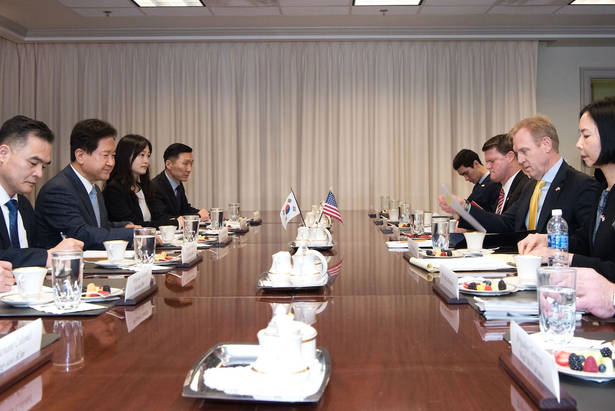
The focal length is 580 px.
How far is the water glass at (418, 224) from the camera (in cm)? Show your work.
Endpoints: (417, 209), (417, 236)
Actual size ≈ 16.2 cm
Size in the image = 236 - 209 = 27 px
Distance from the camera = focal length · actual size / size in the image = 580 · 16.2 / 27 = 348.0 cm
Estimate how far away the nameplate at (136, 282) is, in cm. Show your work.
Endpoints: (152, 265), (125, 299)
Actual size ≈ 13.6 cm
Size in the image = √((152 - 125)² + (299 - 265)²) = 43 px
Distance from the camera = focal length · actual size / size in the image = 580 · 13.6 / 43 = 183.4 cm
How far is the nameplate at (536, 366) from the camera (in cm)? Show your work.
Endpoints: (511, 321), (559, 402)
Actual size ≈ 16.9 cm
Size in the image = √((559 - 511)² + (402 - 321)²) = 94 px
Distance from the camera = focal length · actual size / size in the image = 580 · 16.9 / 94 = 104.3 cm
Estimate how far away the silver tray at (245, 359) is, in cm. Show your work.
Endpoints: (189, 370), (330, 377)
Actual size ≈ 26.7 cm
Size in the image = √((330 - 189)² + (377 - 370)²) = 141 px
Distance from the camera = focal length · actual size / size in the image = 580 · 26.7 / 141 = 109.8 cm
